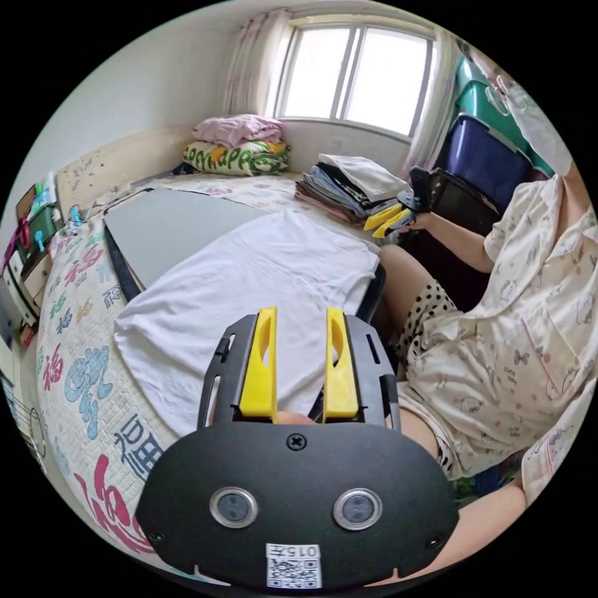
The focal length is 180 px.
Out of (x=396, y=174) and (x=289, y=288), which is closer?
(x=289, y=288)

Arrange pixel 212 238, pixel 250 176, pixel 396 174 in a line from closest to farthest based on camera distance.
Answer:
pixel 212 238 → pixel 396 174 → pixel 250 176

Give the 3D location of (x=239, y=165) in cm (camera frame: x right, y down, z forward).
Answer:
(-57.1, -130.9, 126.5)

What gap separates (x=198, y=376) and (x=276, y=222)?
1.913 ft

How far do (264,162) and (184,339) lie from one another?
6.178ft

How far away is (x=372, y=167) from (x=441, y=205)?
499 mm

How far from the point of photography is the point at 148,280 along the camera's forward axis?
1.178 ft

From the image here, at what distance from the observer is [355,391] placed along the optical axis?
68 mm

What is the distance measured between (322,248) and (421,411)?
0.54 meters

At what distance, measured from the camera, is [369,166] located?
0.73 m

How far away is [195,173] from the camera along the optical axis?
154.1cm

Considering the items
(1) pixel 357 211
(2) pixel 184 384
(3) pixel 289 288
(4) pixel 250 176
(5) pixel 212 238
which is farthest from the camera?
(4) pixel 250 176

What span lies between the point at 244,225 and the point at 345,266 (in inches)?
15.22

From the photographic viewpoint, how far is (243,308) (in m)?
0.35

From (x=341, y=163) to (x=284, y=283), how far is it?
815mm

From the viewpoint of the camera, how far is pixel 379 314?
0.72m

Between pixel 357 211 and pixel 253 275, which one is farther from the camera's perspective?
pixel 357 211

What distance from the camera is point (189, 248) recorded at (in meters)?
0.46

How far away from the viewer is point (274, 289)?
0.40 m

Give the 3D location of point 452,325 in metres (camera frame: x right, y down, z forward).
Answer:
(0.455, 0.060, 0.404)

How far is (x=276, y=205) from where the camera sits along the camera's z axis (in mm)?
814

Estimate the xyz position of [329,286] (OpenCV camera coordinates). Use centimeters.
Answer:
(7.4, -4.8, 43.3)

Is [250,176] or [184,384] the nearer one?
[184,384]
